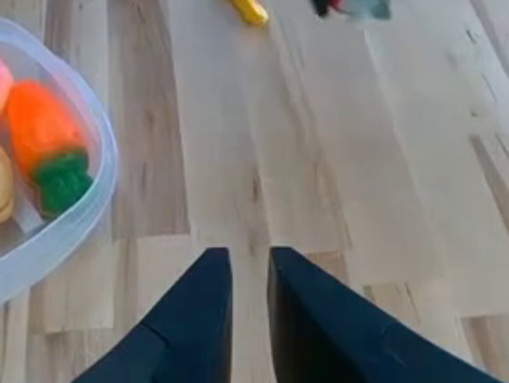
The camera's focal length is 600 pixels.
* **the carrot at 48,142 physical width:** 38 millimeters
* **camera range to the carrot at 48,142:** 317 millimeters
